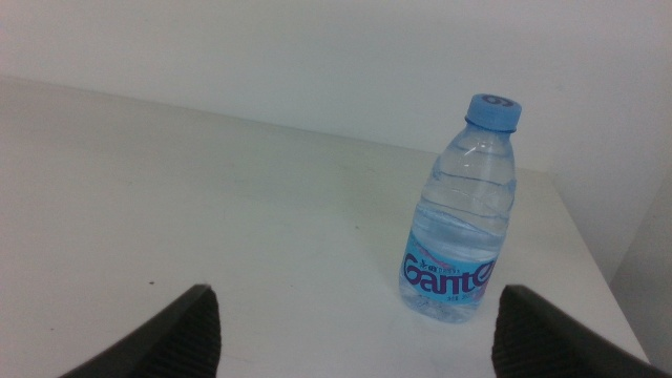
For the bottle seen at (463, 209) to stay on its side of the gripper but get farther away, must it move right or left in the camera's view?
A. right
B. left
A. right
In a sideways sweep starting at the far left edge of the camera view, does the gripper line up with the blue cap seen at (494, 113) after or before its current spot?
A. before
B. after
B. after
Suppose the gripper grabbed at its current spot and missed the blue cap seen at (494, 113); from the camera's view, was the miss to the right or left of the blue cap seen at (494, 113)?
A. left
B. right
A. left
